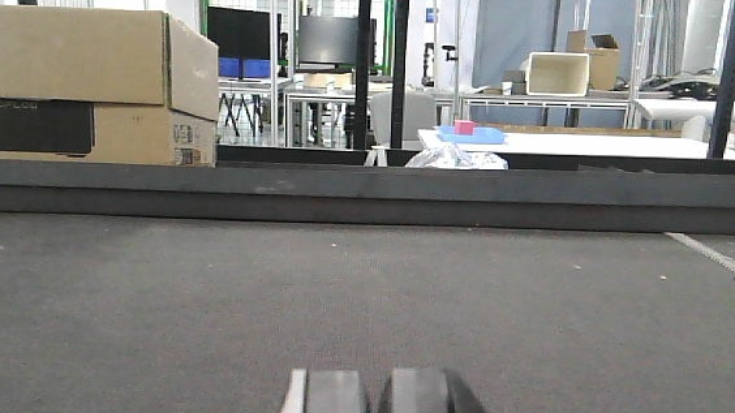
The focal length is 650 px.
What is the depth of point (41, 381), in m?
0.48
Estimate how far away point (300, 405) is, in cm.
10.3
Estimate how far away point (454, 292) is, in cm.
67.6
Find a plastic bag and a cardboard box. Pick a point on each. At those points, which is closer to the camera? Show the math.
Plastic bag: at (445, 158), depth ≈ 163.3 cm
Cardboard box: at (108, 86), depth ≈ 91.8 cm
Depths: 91.8 < 163.3
Closer to the camera: cardboard box
